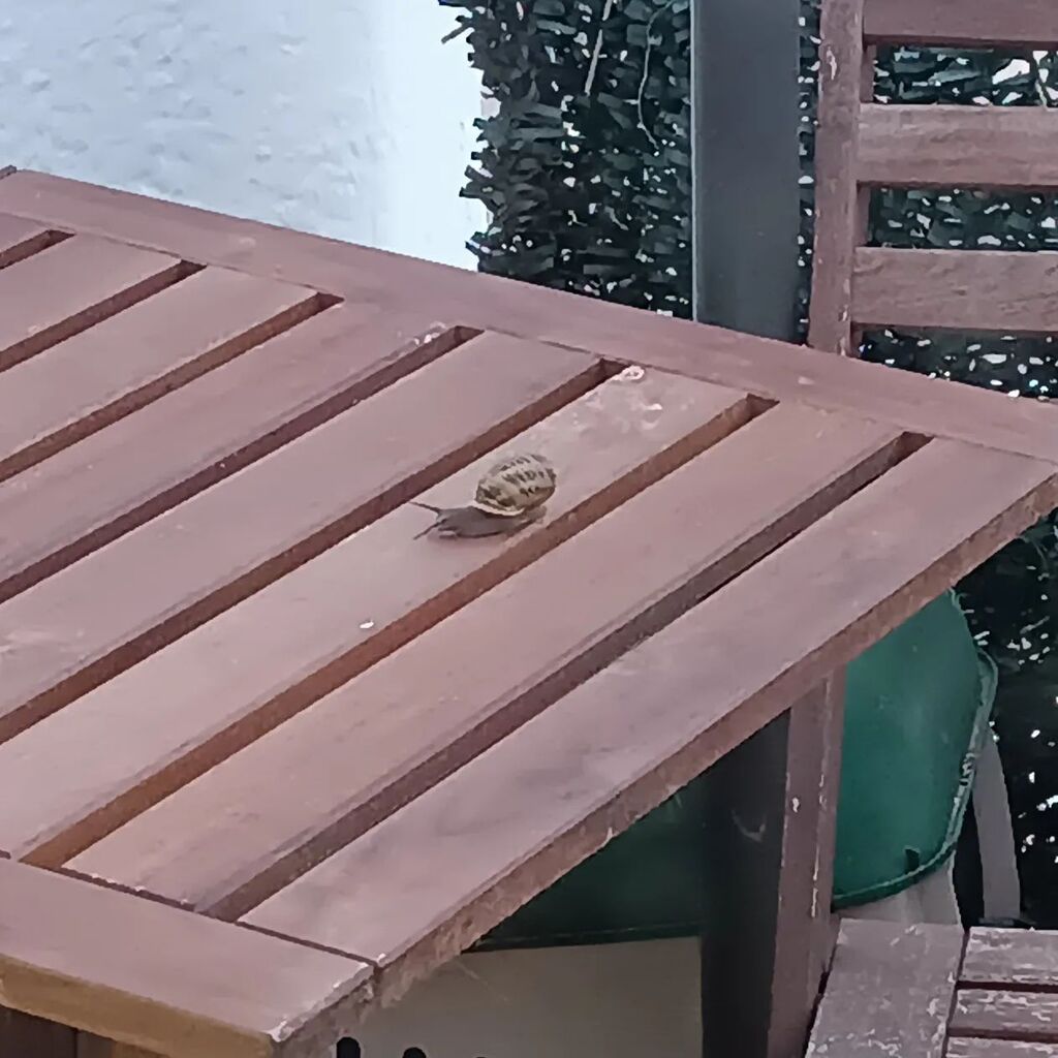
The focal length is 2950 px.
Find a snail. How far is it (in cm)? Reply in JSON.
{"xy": [498, 499], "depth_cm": 101.2}
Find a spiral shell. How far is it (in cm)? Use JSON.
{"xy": [516, 486], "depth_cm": 101.6}
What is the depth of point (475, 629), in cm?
97.1
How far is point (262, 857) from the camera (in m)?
0.849
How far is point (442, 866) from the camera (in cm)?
85.6
